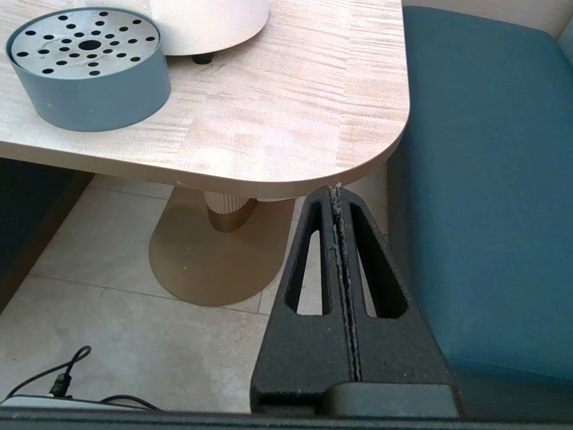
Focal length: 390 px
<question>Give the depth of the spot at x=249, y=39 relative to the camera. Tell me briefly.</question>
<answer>From where the picture was taken, the spot at x=249, y=39 is about 0.450 m away.</answer>
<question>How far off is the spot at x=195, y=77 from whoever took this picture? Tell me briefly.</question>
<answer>The spot at x=195, y=77 has a depth from the camera of 0.394 m.</answer>
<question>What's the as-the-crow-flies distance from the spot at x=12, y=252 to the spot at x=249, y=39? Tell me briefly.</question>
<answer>From the spot at x=12, y=252 to the spot at x=249, y=39 it is 0.823 m.</answer>
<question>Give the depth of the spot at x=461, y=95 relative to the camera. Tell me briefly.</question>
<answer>Relative to the camera, the spot at x=461, y=95 sits at a depth of 0.889 m.</answer>
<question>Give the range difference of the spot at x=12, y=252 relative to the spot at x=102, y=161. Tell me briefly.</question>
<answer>The spot at x=12, y=252 sits deeper in the scene than the spot at x=102, y=161, by 0.602 m.</answer>
